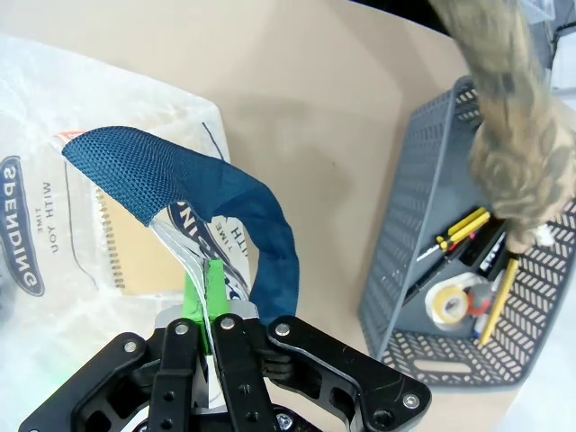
Input: At what distance from the camera does pixel [129, 115] appear (m)? Just the number.
Output: 0.257
Input: How far is the tape roll near [447, 301] away from the brown spiral notebook near [135, 256] (m)? Just the number.
Output: 0.323
Input: Need depth of the brown spiral notebook near [135, 256] from the camera. In m, please. Just the number.
Output: 0.273
Input: For this image, is pixel [480, 283] less than 0.1 m away from the camera?
Output: no
Input: Which of these is closer to the viewer: pixel [78, 47] or the tape roll near [447, 301]?
Output: pixel [78, 47]
